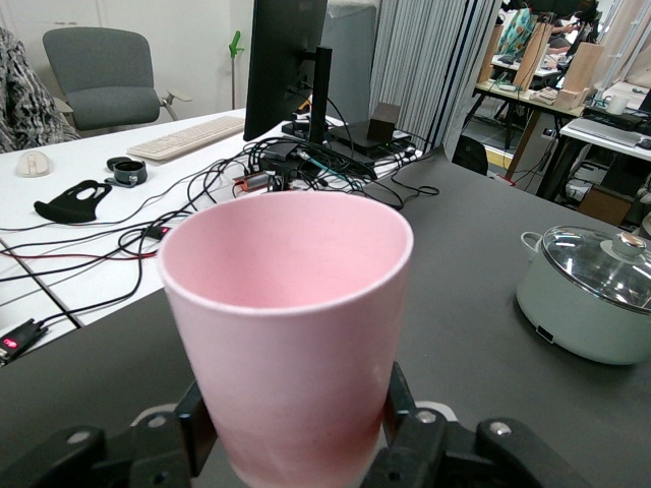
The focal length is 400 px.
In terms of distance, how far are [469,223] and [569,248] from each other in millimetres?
337

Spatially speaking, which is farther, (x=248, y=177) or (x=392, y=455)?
(x=248, y=177)

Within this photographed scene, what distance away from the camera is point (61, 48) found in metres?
1.66

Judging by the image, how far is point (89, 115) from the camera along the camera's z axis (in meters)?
1.76

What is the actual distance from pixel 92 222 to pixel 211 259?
81.8 cm

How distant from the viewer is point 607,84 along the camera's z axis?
7.779ft

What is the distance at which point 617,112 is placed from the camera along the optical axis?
215.9 centimetres

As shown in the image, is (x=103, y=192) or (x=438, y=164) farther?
(x=438, y=164)

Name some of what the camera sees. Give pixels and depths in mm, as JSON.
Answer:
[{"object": "pink cup", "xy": [289, 324], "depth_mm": 81}, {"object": "pale green pot", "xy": [595, 295], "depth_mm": 597}]

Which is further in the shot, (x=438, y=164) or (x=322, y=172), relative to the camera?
(x=438, y=164)

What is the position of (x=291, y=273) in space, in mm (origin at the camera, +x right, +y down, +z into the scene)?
(-14, 10, 150)

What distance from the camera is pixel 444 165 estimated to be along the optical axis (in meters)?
1.31

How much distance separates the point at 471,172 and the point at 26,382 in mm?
1243

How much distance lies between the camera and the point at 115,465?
0.10 meters

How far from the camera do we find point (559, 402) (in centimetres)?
59.4

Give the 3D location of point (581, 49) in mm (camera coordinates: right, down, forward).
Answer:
(1410, -1113, 2181)

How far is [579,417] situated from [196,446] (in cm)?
63.7

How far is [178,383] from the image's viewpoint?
53.5 cm
